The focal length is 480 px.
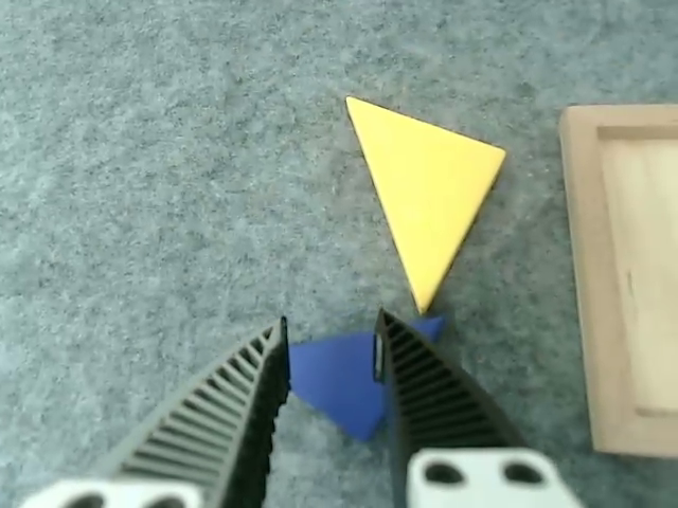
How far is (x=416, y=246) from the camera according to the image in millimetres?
156

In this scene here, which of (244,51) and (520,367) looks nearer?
(520,367)

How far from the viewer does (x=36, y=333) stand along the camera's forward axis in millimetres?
174

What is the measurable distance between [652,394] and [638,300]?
28 mm

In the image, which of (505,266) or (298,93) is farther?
(298,93)

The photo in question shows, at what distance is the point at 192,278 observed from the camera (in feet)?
0.563

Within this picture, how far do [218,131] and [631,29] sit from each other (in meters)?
0.160

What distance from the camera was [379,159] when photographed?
0.168m

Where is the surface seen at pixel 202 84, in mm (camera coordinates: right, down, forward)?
(-55, -71, 199)

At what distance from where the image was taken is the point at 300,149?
0.597ft

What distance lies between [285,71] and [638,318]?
154 mm

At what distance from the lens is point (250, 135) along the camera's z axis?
18.7cm

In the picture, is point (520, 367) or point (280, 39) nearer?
point (520, 367)

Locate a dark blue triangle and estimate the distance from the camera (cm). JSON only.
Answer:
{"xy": [333, 376], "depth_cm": 14.2}

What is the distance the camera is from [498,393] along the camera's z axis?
0.478ft

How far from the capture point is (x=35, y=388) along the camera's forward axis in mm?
167

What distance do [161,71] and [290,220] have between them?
93mm

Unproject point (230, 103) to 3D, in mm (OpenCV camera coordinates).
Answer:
(-42, -61, 193)
